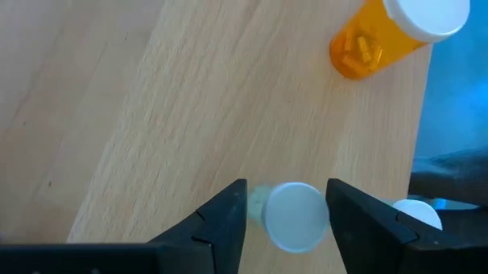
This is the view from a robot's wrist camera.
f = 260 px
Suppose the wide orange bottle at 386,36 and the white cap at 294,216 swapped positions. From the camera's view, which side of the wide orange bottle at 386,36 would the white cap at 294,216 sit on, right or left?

right

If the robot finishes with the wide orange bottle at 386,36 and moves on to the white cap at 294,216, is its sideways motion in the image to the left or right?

left

